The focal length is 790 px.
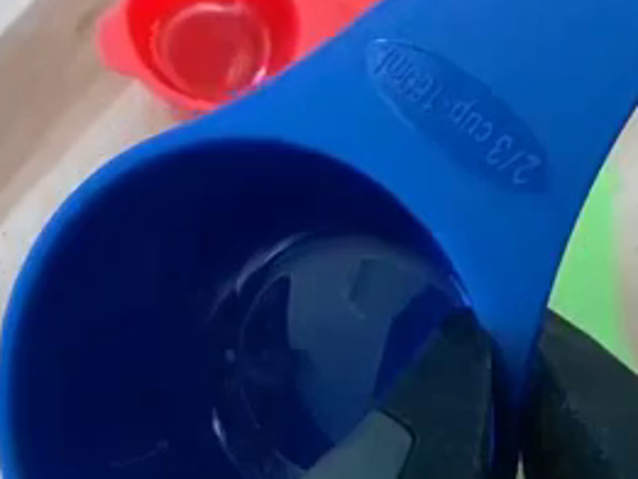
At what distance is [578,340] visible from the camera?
9.1 centimetres

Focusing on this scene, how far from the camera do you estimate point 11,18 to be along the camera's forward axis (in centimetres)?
29.4

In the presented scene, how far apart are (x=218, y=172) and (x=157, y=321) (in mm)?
28

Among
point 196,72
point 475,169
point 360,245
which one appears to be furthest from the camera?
point 196,72

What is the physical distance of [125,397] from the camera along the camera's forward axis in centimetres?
12.5

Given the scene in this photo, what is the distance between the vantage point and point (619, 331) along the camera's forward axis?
0.303 m

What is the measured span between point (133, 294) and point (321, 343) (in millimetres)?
31

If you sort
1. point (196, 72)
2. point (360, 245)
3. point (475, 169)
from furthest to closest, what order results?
point (196, 72), point (360, 245), point (475, 169)

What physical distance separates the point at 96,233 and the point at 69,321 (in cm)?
1.3

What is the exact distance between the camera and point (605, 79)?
10.7cm

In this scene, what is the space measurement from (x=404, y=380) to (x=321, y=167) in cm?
3.8

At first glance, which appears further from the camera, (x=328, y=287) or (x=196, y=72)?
(x=196, y=72)

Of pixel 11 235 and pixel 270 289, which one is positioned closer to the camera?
pixel 270 289

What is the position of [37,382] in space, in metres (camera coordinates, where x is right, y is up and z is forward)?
(-0.038, -0.019, 0.115)

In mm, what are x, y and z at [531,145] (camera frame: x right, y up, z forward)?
(29, 13, 103)

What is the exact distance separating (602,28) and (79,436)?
96 mm

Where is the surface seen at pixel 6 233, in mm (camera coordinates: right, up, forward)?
(-105, 2, 289)

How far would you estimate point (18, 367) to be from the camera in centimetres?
11.3

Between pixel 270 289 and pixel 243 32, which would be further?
pixel 243 32

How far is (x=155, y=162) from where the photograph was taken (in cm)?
10.8

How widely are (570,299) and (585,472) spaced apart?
24.0 cm

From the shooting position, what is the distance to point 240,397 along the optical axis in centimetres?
13.4

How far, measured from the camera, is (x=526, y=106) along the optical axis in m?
0.106
